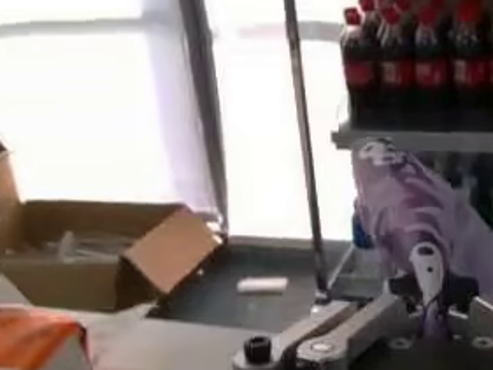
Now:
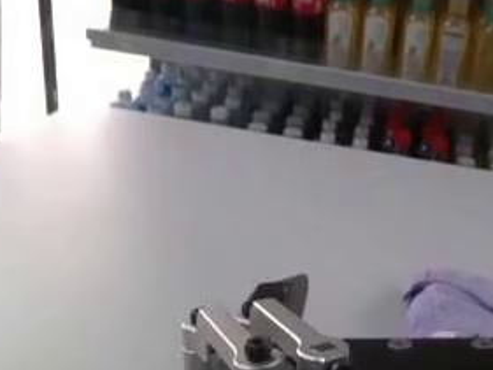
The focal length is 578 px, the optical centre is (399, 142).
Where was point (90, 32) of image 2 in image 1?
[334, 135]
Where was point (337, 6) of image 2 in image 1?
out of view
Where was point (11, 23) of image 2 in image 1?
[229, 128]
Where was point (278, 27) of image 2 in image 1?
out of view
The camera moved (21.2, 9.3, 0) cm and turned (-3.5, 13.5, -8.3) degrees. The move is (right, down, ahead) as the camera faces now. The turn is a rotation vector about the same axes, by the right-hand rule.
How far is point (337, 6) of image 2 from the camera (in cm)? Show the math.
In image 1: out of view, so can't triangulate
Depth by eye: about 110.2 cm
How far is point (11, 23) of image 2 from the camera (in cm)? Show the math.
In image 1: (229, 128)
Lens distortion: too large to triangulate
Depth by eye: about 182.2 cm
